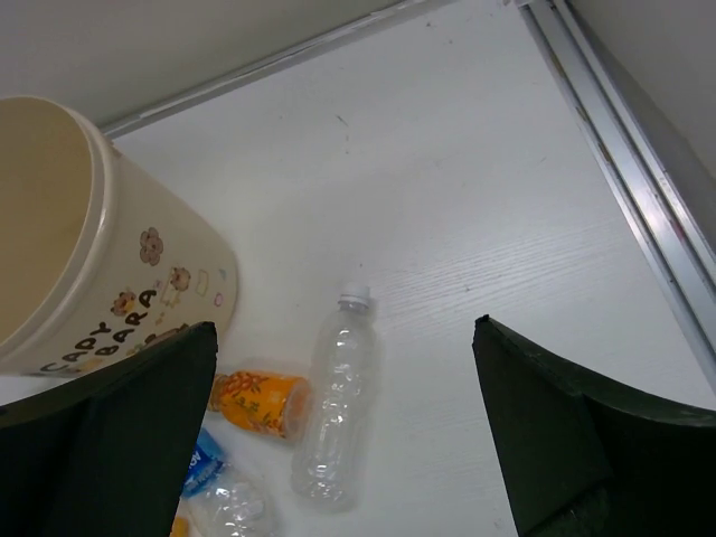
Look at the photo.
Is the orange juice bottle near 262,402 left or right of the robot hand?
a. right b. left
b
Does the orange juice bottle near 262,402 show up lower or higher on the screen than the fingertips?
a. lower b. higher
a
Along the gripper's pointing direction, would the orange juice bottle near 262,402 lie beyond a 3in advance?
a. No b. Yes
b
